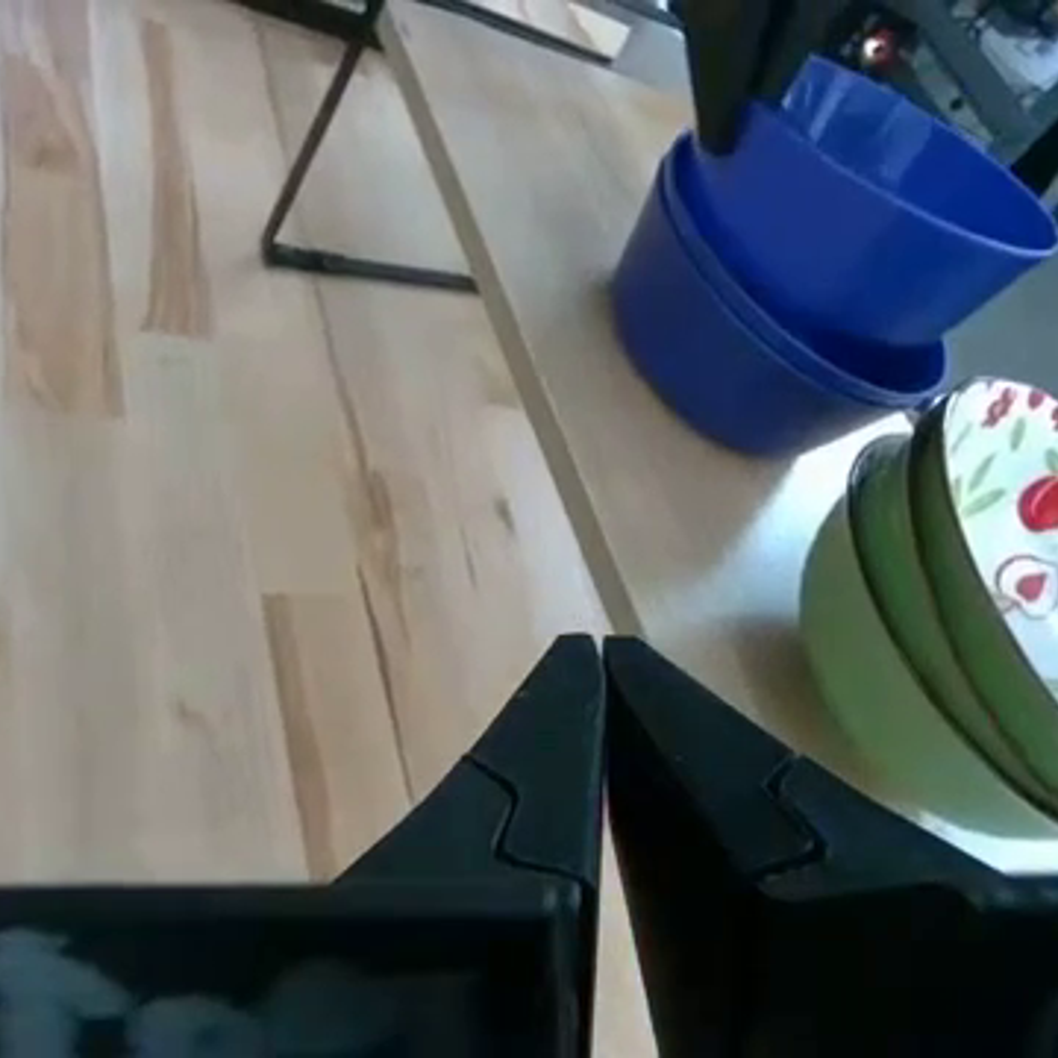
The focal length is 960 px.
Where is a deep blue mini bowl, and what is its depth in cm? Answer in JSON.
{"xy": [774, 398], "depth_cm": 29.4}
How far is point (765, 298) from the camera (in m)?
0.28
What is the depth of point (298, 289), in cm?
47.3
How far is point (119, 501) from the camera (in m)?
0.36
